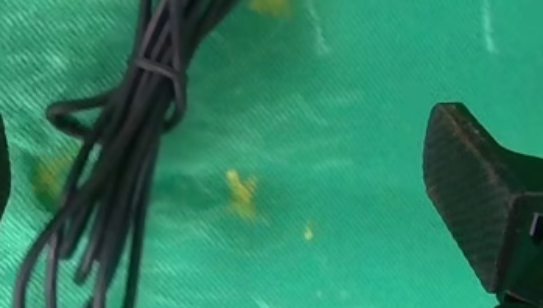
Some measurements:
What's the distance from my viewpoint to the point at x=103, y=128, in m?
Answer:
That's 0.170m.
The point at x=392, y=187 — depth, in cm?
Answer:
Its depth is about 21.6cm.
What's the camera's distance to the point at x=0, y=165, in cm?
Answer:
About 13.5cm from the camera.
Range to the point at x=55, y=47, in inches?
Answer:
That's 6.3in.
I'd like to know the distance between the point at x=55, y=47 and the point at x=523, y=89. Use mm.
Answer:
It's about 145mm.
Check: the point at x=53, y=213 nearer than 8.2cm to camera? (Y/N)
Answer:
N
